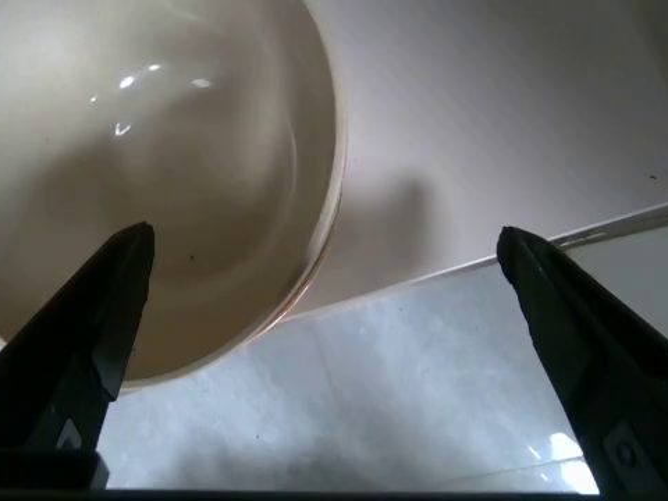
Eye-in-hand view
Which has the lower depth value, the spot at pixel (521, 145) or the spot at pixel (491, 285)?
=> The spot at pixel (521, 145).
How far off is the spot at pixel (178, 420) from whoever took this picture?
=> ~64.4 cm.
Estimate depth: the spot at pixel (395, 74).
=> ~20.9 cm.
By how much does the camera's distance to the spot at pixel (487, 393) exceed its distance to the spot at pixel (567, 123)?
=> ~38.0 cm.
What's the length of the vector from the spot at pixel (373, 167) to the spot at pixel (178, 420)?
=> ~57.5 cm.
